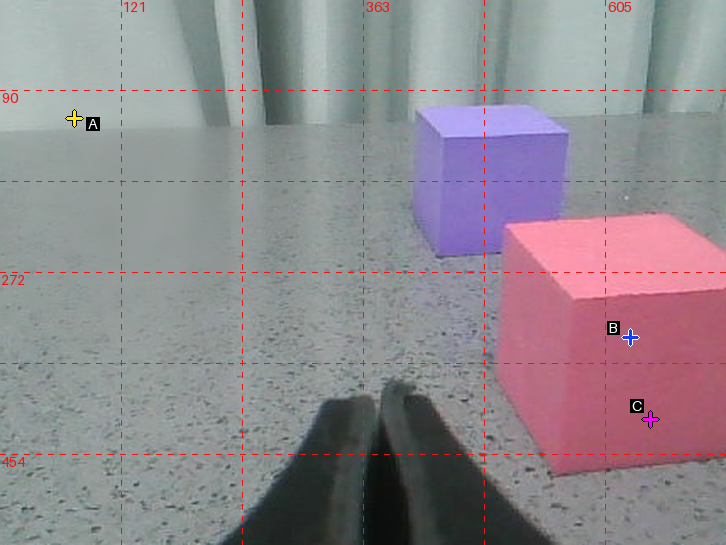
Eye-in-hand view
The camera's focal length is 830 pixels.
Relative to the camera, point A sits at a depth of 620 millimetres.
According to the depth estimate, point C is 247 millimetres from the camera.
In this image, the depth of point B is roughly 234 millimetres.
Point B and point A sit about 501 millimetres from each other.
